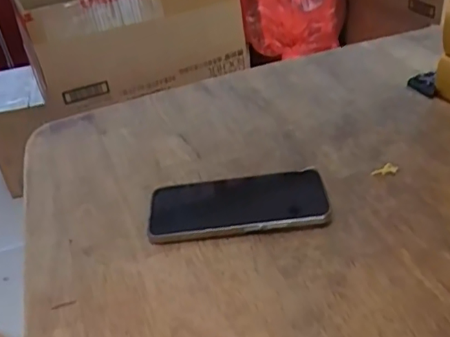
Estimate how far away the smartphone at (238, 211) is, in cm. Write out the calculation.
Opposite edges: (148, 219), (329, 198)
True size across the view ≈ 16.8 cm
Size in the image = √((329 − 148)² + (219 − 198)²) = 182 px
Focal length ≈ 530 px
Depth = focal length × true size / size in the image = 530 × 16.8 / 182 = 48.9 cm
